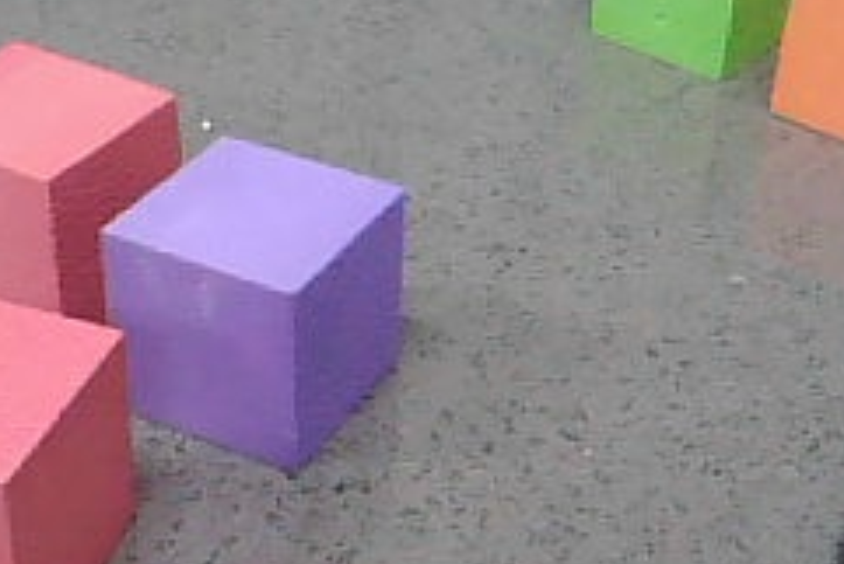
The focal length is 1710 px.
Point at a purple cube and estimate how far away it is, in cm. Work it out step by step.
Pixel: (257, 264)
Endpoints: (206, 441), (293, 156)
Size in pixels = √((293 - 206)² + (441 - 156)²) = 298 px
Physical size ≈ 8.2 cm
Distance from the camera = focal length · physical size / size in pixels = 1710 · 8.2 / 298 = 47.1 cm
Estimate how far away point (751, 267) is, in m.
0.552
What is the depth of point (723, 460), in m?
0.474
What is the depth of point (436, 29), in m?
0.684
